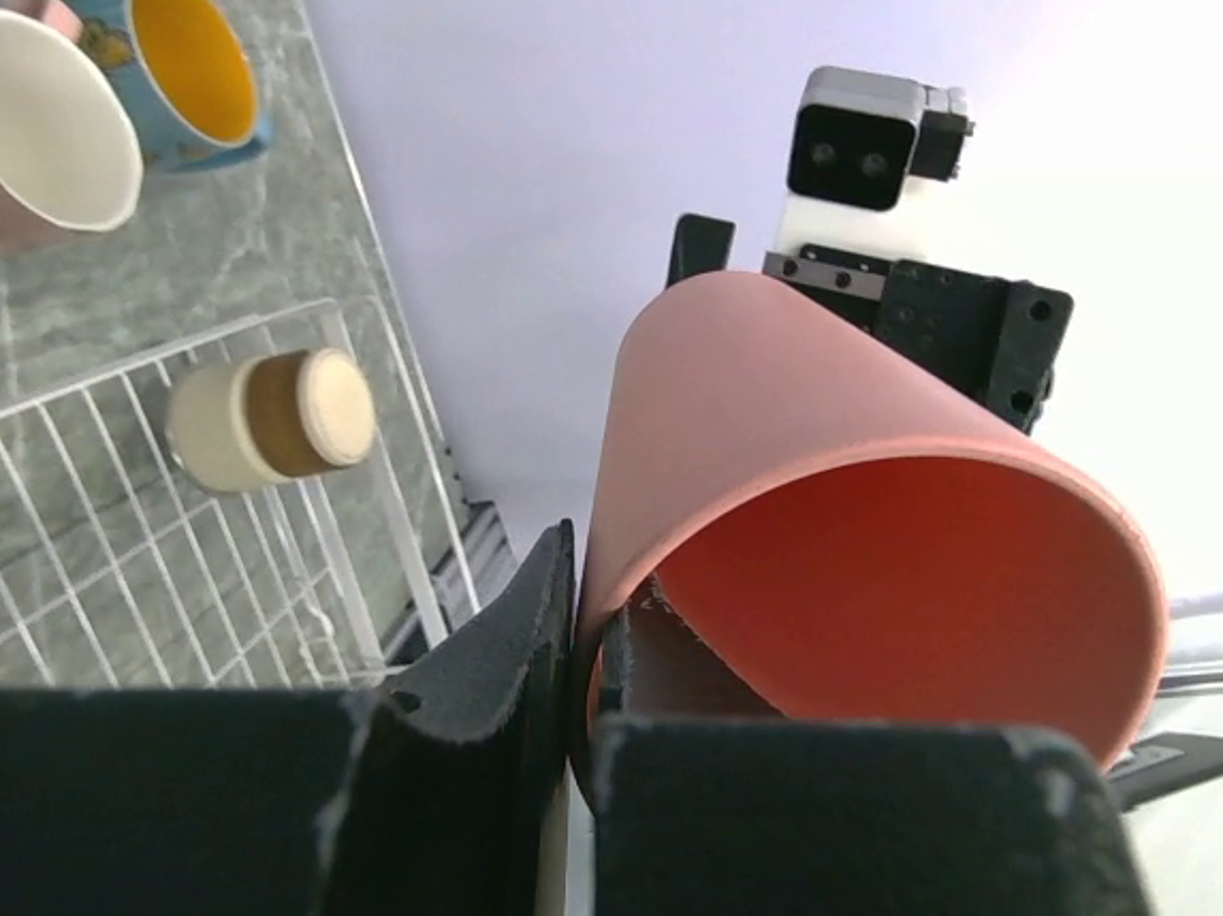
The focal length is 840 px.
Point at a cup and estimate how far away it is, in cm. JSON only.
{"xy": [45, 144], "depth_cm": 34.6}
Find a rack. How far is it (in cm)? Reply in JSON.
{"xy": [103, 573], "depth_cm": 43.7}
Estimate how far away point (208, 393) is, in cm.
43.5
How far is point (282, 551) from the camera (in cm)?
58.3
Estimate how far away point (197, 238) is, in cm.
55.2
